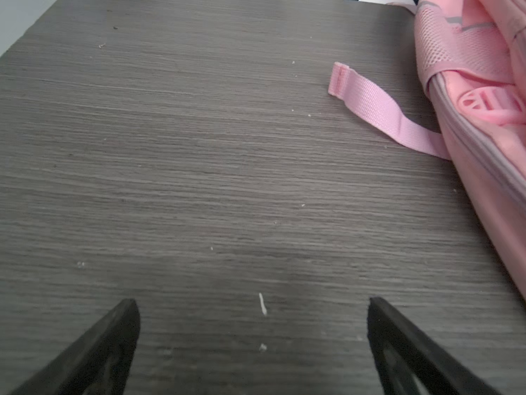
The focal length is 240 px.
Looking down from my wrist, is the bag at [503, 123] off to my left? nope
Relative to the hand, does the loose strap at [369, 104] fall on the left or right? right
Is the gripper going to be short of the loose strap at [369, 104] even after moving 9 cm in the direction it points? yep
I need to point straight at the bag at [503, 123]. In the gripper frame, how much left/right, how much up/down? right: 0.173 m; up: 0.048 m
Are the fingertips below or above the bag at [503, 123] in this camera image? below
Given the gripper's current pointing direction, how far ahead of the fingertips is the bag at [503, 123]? around 0.094 m
